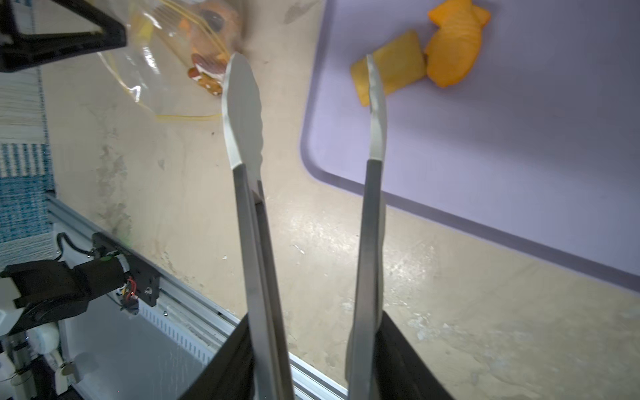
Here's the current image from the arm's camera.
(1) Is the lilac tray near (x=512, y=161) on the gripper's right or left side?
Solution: right
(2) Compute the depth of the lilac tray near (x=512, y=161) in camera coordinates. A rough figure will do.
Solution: 18 centimetres
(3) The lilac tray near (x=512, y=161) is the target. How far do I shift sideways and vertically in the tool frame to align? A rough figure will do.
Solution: 15 centimetres to the right, then 3 centimetres up
